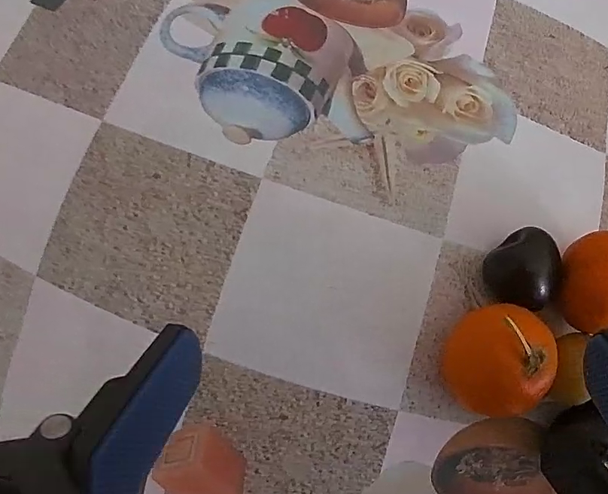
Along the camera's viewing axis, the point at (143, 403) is 8.6 cm out.
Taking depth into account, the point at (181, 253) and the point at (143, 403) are 7.1 cm apart.
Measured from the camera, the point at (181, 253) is 15.0 cm away.
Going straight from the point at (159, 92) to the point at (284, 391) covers 11.3 cm.
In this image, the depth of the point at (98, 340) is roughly 14.3 cm.
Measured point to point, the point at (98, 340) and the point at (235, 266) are 5.4 cm apart.
